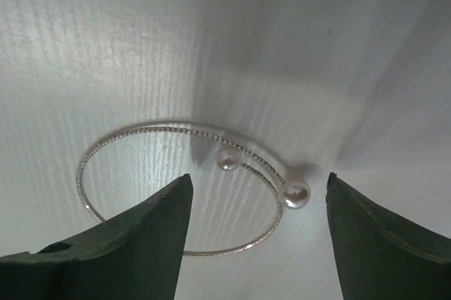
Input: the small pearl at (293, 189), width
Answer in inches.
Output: ~0.6in
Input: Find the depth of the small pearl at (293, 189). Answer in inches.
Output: ~6.5in
